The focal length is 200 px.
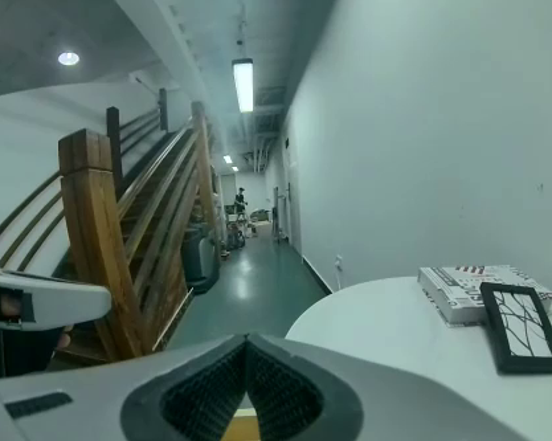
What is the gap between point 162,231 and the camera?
3.923 feet

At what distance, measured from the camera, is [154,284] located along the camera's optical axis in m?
1.15

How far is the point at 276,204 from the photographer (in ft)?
12.95

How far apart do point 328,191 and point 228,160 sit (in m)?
3.44

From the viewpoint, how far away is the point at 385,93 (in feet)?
2.56

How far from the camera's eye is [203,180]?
2477mm

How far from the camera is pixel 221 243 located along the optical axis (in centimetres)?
307.2

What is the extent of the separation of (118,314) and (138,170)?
2946mm

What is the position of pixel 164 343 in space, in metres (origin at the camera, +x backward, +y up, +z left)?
(-1.093, -0.850, 0.754)

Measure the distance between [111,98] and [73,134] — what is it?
9.740ft

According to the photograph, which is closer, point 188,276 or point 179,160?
point 179,160

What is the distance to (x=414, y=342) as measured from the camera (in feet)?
0.76

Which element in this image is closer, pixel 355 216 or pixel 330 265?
pixel 355 216

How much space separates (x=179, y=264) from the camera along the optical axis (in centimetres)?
162.1

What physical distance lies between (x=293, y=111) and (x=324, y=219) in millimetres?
1607

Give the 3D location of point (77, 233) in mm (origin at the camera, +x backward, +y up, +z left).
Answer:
(-522, -33, 720)

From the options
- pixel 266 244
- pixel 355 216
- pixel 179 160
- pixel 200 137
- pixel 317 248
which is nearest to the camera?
pixel 355 216

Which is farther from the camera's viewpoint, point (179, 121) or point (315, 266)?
point (179, 121)

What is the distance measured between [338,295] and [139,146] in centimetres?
395.4

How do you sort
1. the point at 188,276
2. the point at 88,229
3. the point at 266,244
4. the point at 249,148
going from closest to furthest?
the point at 88,229, the point at 188,276, the point at 266,244, the point at 249,148

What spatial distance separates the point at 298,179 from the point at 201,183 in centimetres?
127.9

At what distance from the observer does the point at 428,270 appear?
37.7 centimetres

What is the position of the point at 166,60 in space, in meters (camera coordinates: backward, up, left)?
(-1.450, 1.543, 0.968)
